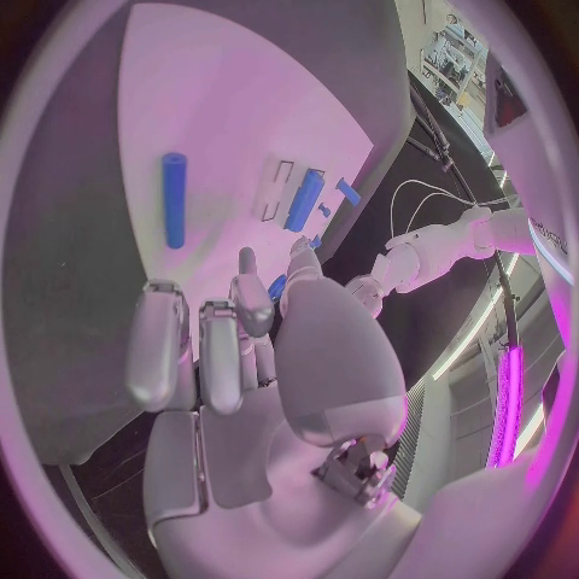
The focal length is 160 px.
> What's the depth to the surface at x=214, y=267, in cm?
17.0
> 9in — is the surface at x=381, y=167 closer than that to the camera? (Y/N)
N.
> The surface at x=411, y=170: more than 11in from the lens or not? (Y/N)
Y.
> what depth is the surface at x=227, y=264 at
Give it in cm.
18.6
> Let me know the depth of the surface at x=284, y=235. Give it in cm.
24.8
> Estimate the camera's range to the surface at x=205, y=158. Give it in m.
0.087
